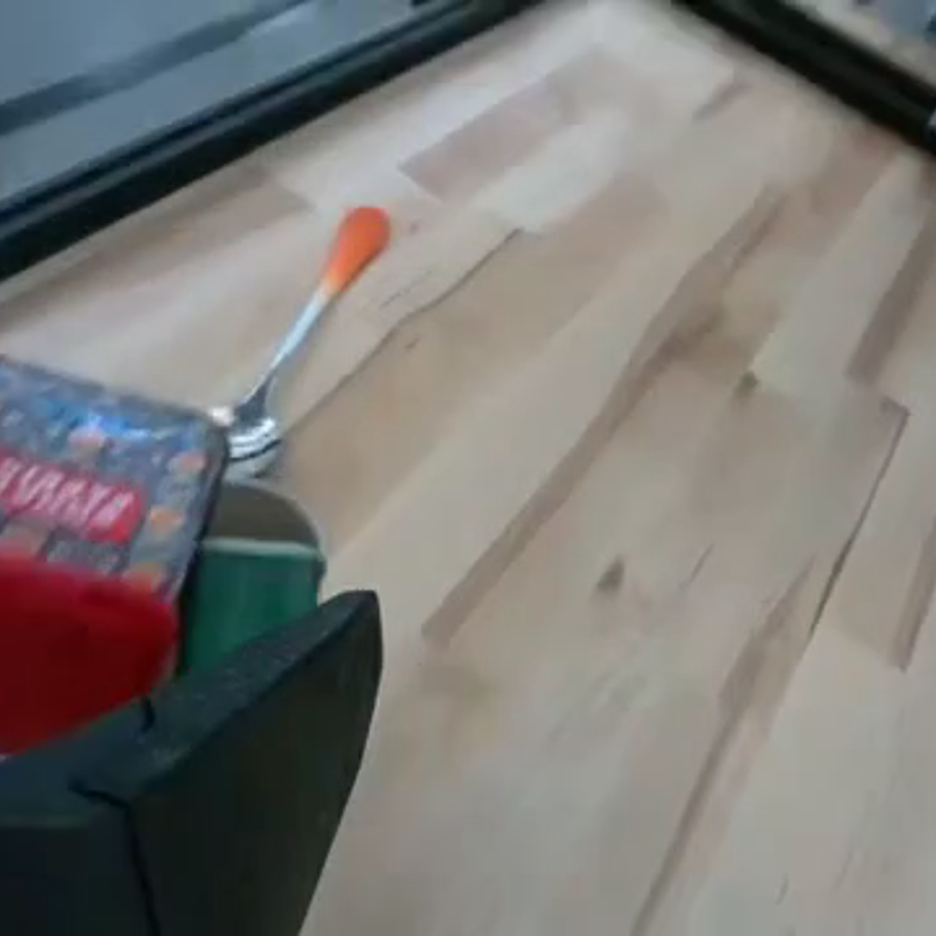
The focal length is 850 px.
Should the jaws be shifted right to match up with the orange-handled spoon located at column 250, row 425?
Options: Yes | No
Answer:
No
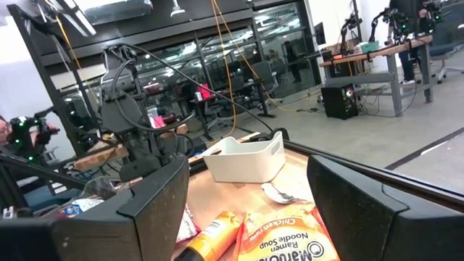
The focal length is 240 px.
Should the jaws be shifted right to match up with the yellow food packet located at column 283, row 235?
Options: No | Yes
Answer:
Yes
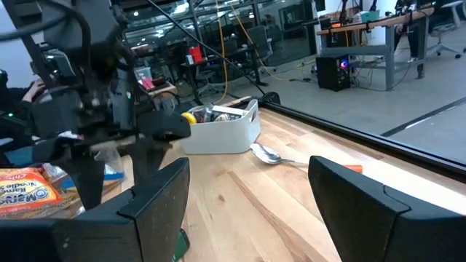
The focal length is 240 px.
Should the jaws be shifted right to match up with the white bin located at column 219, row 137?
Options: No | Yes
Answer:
No
